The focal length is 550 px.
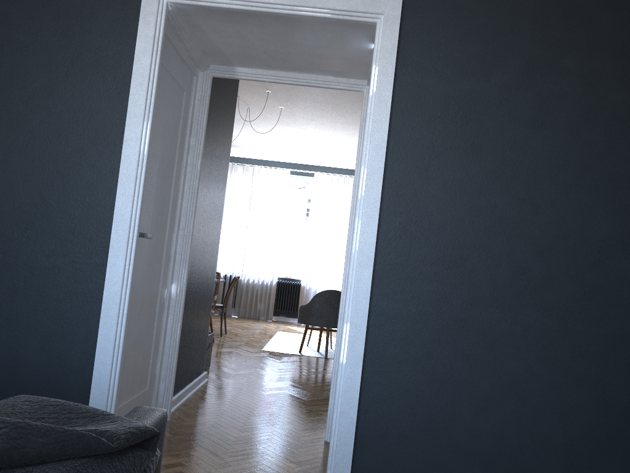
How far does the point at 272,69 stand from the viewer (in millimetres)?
3397

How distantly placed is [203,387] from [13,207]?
2288mm

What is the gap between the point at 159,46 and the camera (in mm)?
2494

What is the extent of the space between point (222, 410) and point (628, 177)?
2798mm

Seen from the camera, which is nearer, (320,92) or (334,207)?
(320,92)

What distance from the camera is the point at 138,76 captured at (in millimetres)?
2462

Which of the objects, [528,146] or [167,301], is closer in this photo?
[528,146]

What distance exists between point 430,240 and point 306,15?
1.17 meters

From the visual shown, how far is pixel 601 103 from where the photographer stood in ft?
7.95

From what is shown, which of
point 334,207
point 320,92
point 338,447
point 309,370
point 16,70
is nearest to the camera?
point 338,447

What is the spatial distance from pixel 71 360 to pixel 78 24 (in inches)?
60.4

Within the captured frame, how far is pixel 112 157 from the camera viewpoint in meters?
2.48

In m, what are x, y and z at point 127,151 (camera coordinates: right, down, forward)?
(-0.84, -0.42, 2.45)

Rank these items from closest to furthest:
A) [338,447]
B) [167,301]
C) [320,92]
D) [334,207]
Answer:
[338,447]
[167,301]
[320,92]
[334,207]

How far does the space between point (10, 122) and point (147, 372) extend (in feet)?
4.94

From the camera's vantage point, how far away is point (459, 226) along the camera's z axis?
2417 mm

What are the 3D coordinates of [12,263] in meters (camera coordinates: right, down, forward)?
(-1.37, 0.08, 2.47)

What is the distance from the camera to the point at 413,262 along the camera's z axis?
95.2 inches

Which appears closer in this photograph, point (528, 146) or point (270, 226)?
point (528, 146)

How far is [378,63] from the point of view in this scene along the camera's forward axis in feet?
8.03

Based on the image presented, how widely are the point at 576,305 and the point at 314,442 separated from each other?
1711 millimetres

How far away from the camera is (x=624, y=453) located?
2.35m

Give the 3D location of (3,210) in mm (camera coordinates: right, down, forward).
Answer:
(-1419, -159, 2484)
